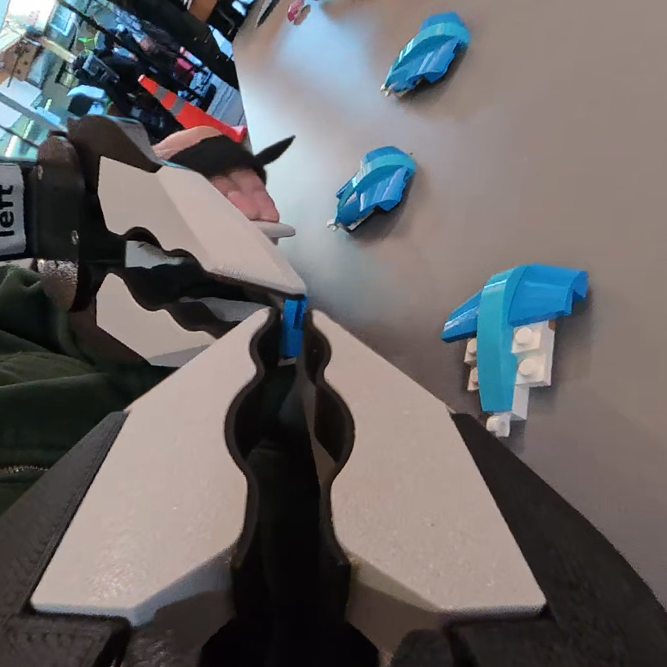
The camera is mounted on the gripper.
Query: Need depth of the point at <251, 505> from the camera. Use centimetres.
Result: 7.6cm.
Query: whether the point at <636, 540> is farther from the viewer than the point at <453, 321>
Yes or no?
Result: No.
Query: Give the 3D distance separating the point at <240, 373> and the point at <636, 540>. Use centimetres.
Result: 9.2cm.
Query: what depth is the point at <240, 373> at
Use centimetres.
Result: 10.6cm.
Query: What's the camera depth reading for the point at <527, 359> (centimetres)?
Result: 14.7cm.
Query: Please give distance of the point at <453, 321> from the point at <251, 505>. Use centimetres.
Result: 11.0cm.
